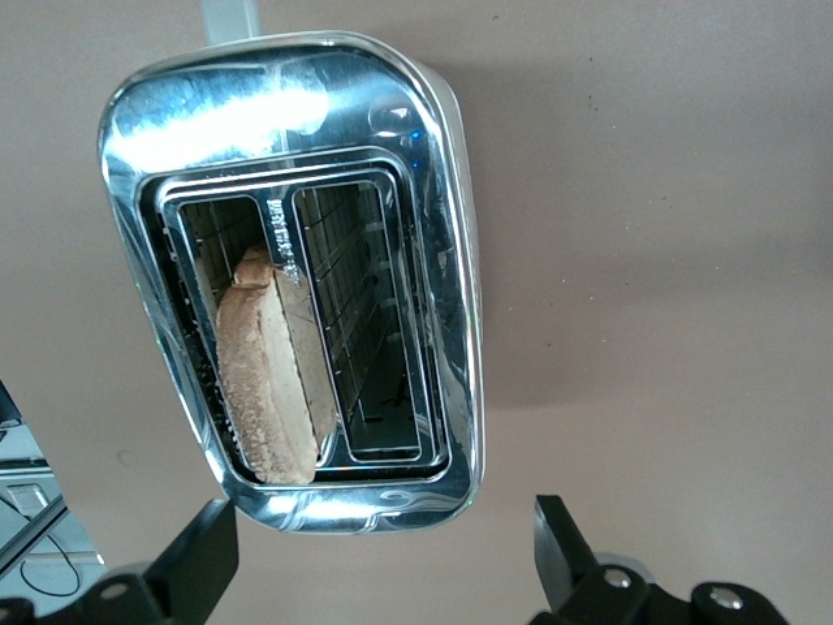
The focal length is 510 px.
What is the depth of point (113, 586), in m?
0.10
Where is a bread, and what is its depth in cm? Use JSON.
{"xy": [270, 354], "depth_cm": 20.1}
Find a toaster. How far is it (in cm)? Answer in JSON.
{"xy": [310, 149], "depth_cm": 19.6}
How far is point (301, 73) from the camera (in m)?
0.19
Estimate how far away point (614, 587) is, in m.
0.10
